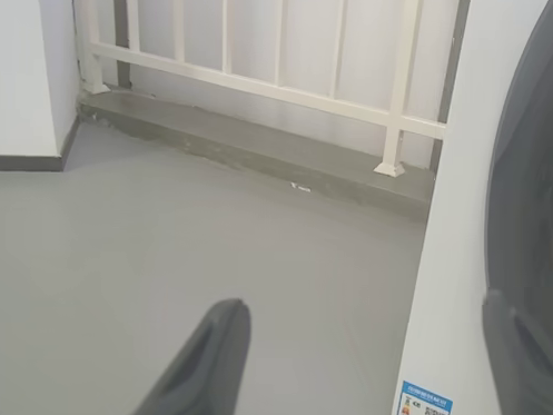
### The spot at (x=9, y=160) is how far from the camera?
About 4.8 ft from the camera.

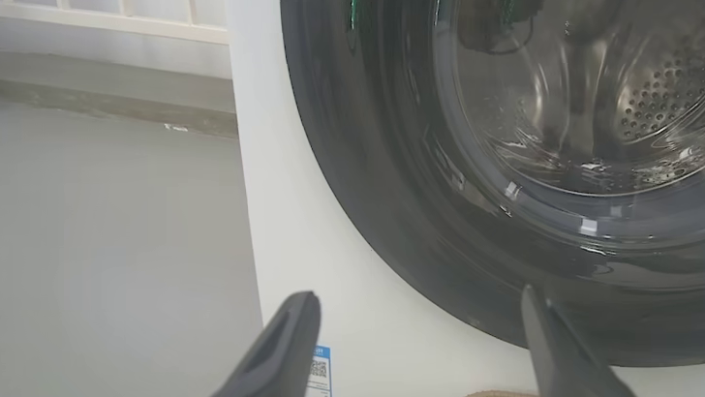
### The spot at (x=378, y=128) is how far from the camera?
About 1.1 ft from the camera.

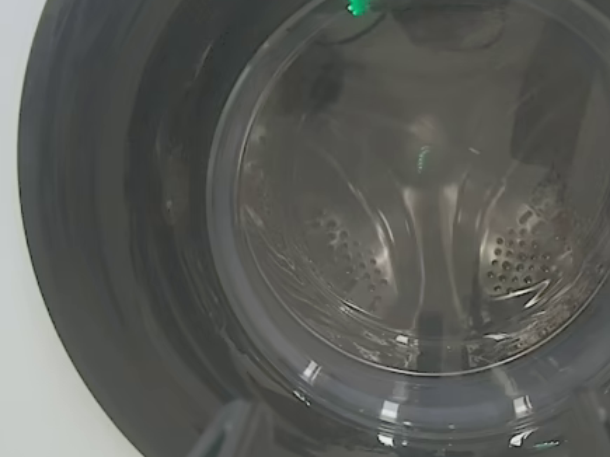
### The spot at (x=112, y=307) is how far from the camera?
About 1.4 ft from the camera.

